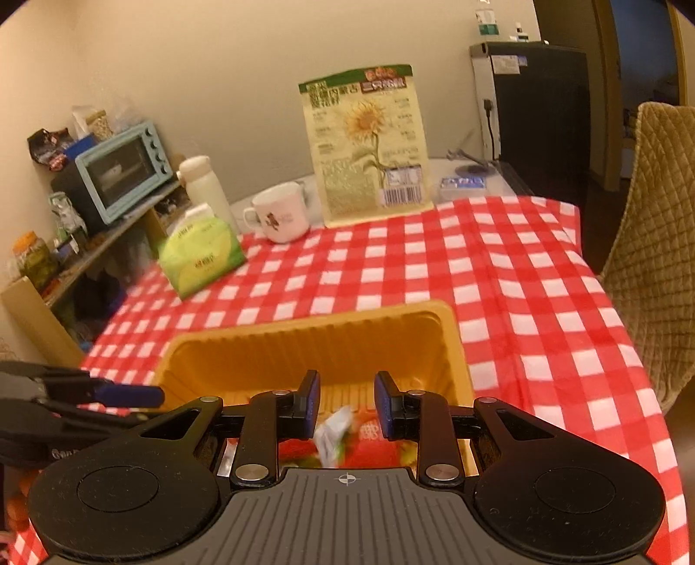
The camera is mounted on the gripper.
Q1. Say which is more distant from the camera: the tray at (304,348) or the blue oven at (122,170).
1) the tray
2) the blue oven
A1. 2

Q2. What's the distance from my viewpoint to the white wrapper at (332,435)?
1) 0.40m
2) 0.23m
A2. 2

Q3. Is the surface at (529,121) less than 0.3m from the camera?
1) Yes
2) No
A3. 2

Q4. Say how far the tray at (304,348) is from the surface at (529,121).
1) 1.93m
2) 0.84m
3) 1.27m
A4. 2

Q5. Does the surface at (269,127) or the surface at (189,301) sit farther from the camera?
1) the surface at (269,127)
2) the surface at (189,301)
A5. 1

